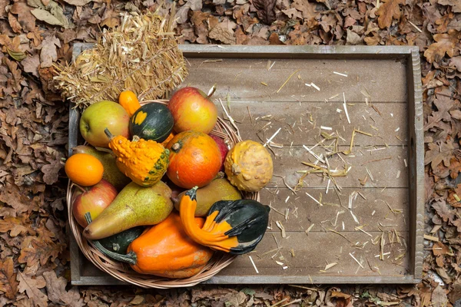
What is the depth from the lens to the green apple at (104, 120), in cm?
236.7
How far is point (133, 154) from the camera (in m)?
2.189
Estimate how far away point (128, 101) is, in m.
2.473
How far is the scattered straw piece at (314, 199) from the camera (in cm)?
285.2
